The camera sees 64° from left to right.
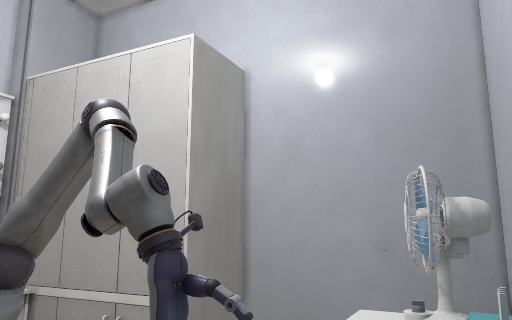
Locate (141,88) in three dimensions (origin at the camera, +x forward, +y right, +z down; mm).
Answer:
(2101, -591, -369)

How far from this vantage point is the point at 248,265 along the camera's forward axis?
2.251m

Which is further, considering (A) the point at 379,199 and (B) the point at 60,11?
(B) the point at 60,11

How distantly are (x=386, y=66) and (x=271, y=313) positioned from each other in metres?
1.418

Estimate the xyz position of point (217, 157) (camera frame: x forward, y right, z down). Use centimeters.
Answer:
(210.7, -19.9, -1.3)

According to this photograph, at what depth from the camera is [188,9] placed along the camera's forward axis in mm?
2761

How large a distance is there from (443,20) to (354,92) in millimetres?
539

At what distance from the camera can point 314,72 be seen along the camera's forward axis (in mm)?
2261

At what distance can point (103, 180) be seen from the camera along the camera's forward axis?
25.11 inches

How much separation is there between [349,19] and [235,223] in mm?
1275

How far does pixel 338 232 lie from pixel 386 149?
479 mm

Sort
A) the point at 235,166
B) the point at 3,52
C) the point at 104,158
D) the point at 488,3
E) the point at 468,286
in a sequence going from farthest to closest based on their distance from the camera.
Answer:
the point at 3,52 → the point at 235,166 → the point at 468,286 → the point at 488,3 → the point at 104,158

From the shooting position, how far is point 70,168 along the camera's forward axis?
2.679 feet

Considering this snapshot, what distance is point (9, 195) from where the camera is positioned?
245.3 centimetres

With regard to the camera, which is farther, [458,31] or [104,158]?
[458,31]

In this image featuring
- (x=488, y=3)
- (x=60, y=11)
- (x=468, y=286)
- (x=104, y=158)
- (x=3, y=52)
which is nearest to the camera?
(x=104, y=158)

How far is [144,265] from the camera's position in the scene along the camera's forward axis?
1906 mm

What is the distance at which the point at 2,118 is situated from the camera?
96.25 inches

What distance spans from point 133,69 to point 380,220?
1481mm

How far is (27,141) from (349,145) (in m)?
1.910

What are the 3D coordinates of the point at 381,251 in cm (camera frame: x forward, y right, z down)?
(194.9, 60.1, 43.8)

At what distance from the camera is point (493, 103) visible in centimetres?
167.0

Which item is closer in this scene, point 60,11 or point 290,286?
point 290,286
